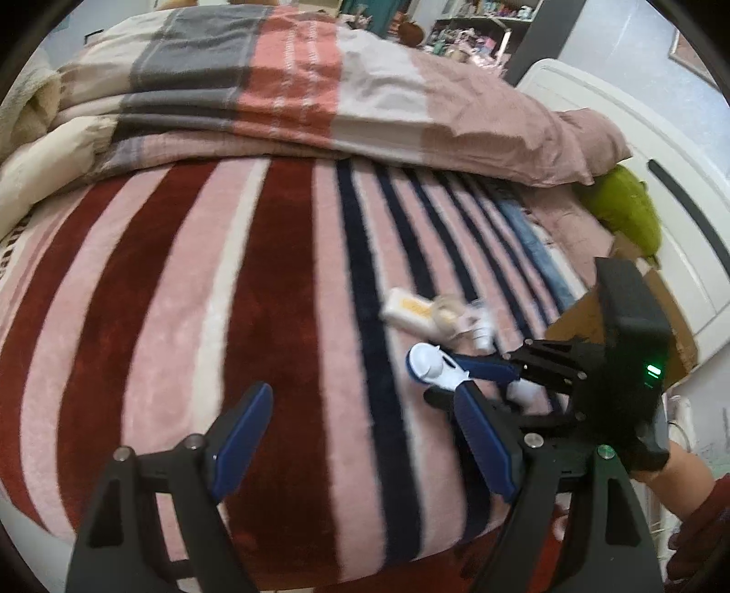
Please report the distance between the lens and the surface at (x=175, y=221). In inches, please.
9.7 inches
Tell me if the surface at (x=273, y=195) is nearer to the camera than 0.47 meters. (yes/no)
yes
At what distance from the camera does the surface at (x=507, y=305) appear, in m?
0.331 meters
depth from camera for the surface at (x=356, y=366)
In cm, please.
22.0 centimeters
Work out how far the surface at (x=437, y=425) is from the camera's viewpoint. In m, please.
0.211 meters
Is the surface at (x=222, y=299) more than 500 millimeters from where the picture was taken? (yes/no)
no
